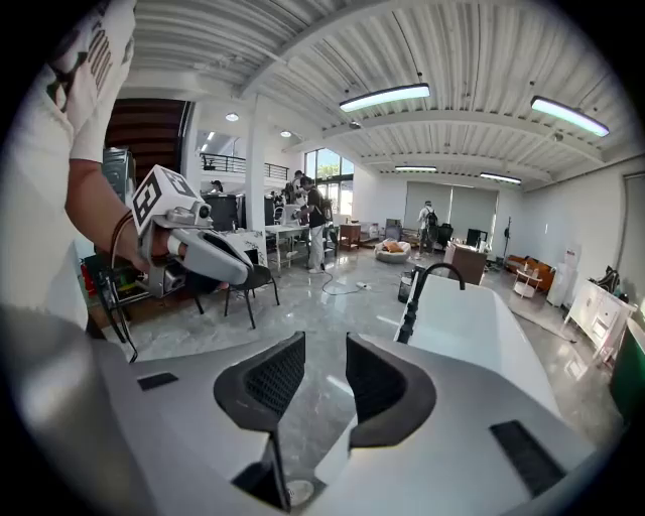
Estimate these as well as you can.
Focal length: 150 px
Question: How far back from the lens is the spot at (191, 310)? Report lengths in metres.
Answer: 1.4 m

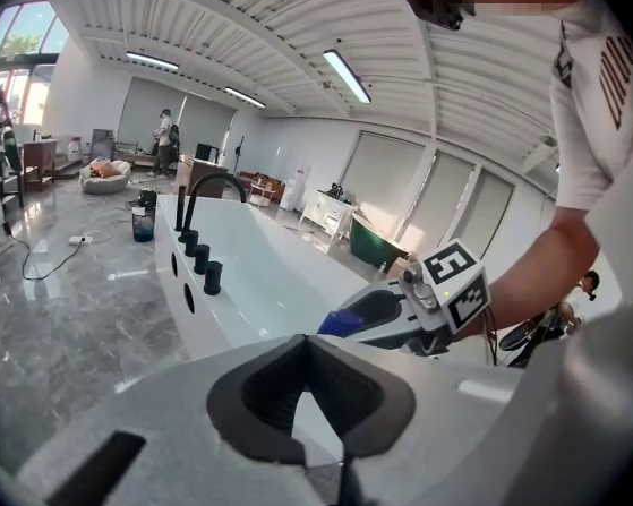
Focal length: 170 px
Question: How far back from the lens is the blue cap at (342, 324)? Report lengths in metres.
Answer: 0.2 m

